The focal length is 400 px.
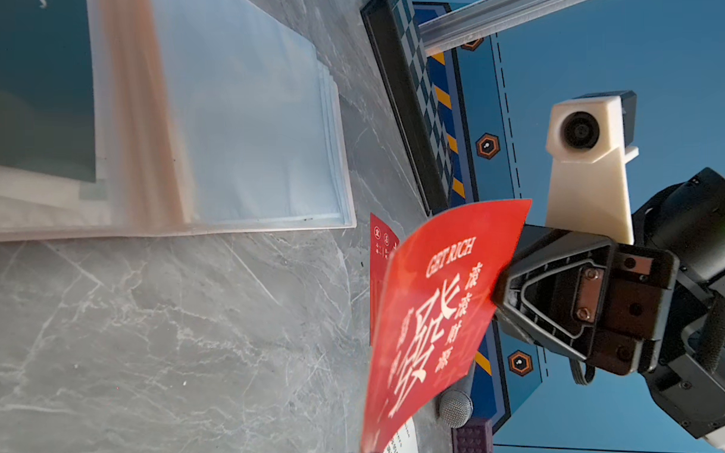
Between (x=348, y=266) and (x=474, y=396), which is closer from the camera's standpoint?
(x=348, y=266)

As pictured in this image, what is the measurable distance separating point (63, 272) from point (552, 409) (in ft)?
2.632

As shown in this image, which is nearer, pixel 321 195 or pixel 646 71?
pixel 321 195

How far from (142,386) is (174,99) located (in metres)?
0.131

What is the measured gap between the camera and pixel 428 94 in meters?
0.670

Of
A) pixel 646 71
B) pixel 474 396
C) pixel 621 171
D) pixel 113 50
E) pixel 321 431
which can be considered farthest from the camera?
pixel 474 396

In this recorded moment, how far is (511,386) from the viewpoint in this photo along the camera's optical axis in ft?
2.496

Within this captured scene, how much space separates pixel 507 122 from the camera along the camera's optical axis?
2.491 feet

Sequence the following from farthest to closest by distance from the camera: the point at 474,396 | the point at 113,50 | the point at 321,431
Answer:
1. the point at 474,396
2. the point at 321,431
3. the point at 113,50

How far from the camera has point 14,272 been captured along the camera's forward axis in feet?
0.490

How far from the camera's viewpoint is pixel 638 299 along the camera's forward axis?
219 millimetres

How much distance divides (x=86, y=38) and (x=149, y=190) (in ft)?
0.200

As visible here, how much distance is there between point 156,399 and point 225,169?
0.382 feet

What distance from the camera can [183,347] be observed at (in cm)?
21.0

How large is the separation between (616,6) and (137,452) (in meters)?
0.853

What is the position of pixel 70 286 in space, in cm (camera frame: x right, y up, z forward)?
(-12.1, -2.4, 16.6)

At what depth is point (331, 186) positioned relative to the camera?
0.359m

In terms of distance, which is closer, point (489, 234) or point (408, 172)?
point (489, 234)

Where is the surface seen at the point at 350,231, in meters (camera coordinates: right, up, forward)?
(-0.013, -0.006, 0.413)

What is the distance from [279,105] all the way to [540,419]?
0.732 metres

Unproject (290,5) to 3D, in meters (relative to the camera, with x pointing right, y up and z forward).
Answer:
(-0.065, 0.187, 0.374)

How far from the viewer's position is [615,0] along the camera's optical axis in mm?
685

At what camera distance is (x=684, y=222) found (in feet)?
0.860
